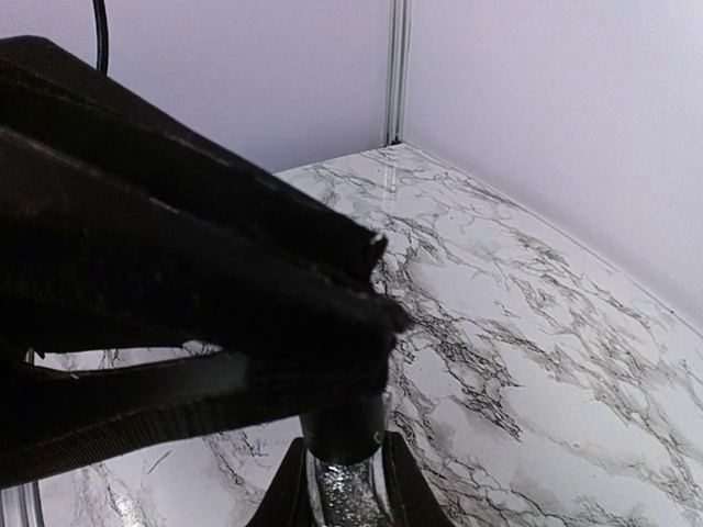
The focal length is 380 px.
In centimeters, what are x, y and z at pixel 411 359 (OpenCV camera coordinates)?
(6.4, 9.1, 33.9)

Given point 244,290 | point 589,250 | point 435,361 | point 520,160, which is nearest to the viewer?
point 244,290

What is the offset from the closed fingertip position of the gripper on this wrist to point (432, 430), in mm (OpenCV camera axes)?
(72, 86, 187)

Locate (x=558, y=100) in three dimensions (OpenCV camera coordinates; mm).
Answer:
(323, -239, 467)

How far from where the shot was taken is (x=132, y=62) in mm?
462

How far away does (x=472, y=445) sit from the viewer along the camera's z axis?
26.9 cm

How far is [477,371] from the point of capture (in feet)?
1.072

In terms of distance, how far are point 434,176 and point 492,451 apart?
1.604 ft

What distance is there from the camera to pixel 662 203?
0.375 m

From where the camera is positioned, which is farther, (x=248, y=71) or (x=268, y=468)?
(x=248, y=71)

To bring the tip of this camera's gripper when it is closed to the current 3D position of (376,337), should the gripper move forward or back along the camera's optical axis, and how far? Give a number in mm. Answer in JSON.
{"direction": "back", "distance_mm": 42}

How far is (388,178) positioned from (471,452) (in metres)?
0.468

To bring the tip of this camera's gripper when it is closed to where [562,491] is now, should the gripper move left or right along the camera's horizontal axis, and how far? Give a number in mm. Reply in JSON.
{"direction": "right", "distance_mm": 174}

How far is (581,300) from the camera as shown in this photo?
398 mm

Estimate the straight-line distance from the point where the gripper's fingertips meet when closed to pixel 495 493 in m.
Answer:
0.220

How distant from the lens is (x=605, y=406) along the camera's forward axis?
283 mm

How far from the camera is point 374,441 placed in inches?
2.83

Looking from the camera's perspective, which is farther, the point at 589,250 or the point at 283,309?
the point at 589,250

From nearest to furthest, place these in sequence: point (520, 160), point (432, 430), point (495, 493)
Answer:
point (495, 493), point (432, 430), point (520, 160)

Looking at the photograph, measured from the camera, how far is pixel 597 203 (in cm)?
46.9

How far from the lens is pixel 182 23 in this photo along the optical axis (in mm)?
472

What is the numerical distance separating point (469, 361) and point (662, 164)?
1.217ft

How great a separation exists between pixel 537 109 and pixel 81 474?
2.361 ft

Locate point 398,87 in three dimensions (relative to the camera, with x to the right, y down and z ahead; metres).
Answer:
(0.120, -0.370, 0.748)

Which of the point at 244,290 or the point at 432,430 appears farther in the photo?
the point at 432,430

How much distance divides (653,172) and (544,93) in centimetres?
20.4

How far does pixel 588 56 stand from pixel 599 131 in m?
0.108
